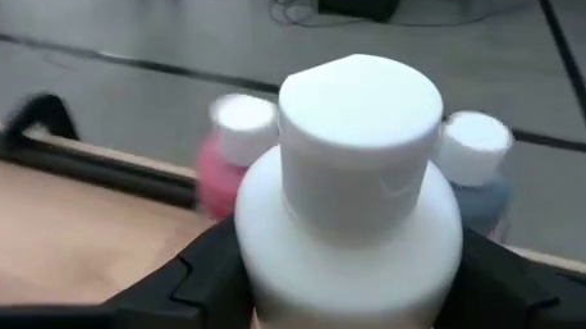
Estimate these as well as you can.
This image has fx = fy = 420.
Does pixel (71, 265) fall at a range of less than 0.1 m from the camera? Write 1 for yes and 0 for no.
0
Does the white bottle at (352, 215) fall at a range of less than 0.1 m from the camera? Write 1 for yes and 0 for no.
1
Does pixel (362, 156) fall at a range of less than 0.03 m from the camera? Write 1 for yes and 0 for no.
0
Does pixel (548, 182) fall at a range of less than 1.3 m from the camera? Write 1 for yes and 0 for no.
0
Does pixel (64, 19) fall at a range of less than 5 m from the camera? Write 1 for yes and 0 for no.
1
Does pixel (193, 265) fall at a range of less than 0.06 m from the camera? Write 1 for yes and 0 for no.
0
